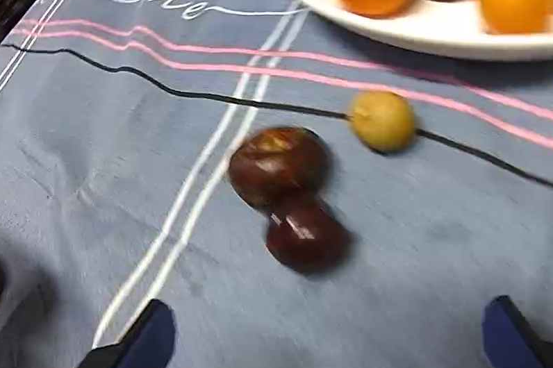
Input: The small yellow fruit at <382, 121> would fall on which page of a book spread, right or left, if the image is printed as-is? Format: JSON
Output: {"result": "right"}
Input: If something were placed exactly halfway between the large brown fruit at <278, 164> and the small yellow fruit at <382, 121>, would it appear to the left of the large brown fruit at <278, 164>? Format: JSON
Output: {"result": "no"}
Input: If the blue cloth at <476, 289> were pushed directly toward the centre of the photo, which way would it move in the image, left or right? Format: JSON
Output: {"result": "left"}
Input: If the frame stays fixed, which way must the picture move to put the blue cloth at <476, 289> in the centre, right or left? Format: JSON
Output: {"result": "left"}
